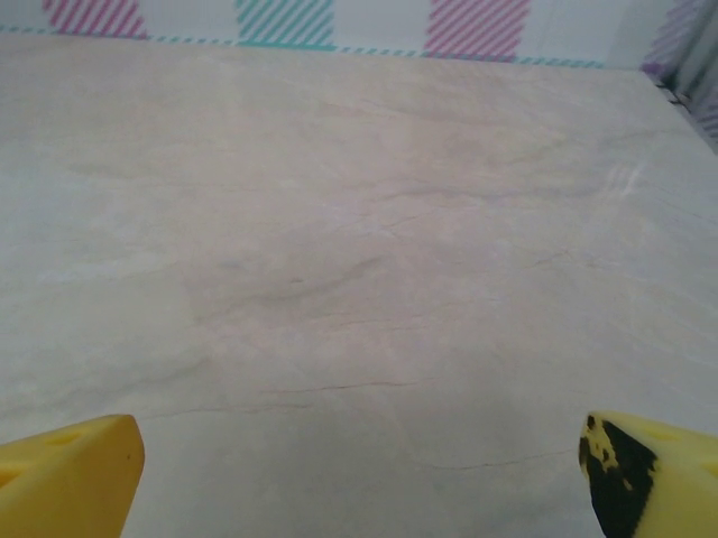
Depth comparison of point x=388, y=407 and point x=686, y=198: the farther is point x=686, y=198.
